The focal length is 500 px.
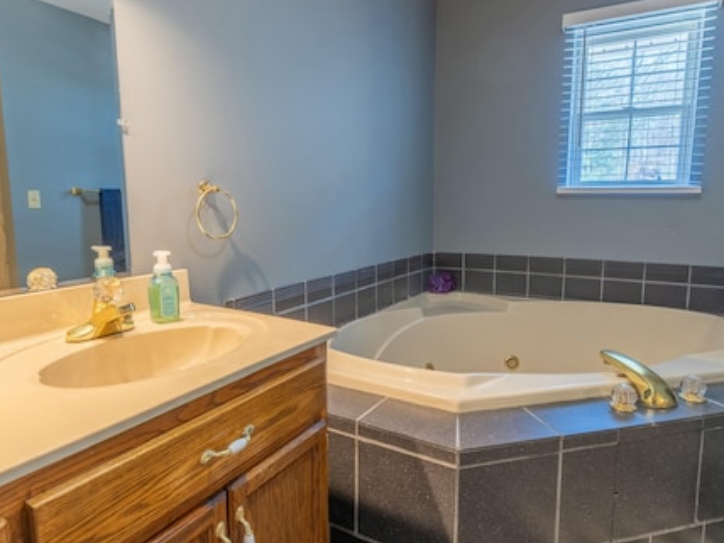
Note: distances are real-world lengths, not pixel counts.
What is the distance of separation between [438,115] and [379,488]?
2.27 m

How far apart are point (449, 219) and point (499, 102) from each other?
2.38ft

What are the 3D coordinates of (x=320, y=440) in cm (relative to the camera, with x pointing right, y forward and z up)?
(-10, 118, -39)

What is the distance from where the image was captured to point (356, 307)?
7.74 ft

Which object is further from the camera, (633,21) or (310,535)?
(633,21)

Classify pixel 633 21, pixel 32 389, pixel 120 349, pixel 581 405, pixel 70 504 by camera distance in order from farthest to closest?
1. pixel 633 21
2. pixel 581 405
3. pixel 120 349
4. pixel 32 389
5. pixel 70 504

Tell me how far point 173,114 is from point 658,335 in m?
2.35

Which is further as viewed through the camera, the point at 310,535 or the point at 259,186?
the point at 259,186

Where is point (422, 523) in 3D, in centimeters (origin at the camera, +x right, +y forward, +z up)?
(16, 132, -65)

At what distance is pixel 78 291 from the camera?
4.04 ft

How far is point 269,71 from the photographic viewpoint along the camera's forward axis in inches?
69.8

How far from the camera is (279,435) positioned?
104 cm

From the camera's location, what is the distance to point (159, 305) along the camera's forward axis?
4.24ft

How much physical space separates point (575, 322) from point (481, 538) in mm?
1557

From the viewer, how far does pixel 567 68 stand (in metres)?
2.61

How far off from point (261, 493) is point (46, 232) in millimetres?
814

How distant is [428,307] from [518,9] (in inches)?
66.8

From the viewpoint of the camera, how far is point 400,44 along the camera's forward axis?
2565 mm

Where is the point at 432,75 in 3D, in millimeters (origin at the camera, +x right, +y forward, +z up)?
(415, 2932, 1159)

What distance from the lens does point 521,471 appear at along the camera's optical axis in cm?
129

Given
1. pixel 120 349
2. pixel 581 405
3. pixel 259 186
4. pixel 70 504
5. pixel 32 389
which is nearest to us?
pixel 70 504

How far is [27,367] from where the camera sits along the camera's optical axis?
0.95 meters

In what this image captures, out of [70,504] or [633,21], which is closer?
[70,504]
